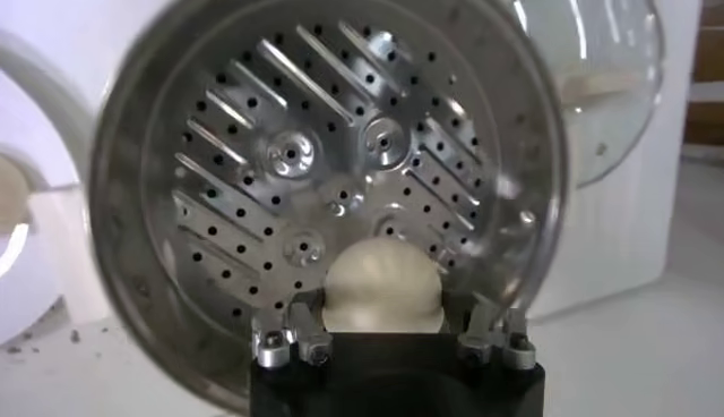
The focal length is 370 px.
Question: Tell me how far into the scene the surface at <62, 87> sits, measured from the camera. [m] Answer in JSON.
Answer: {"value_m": 0.330}

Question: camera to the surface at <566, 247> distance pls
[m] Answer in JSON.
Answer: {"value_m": 0.556}

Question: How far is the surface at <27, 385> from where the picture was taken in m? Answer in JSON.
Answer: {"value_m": 0.387}

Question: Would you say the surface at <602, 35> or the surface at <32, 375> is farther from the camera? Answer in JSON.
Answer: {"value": "surface at <602, 35>"}

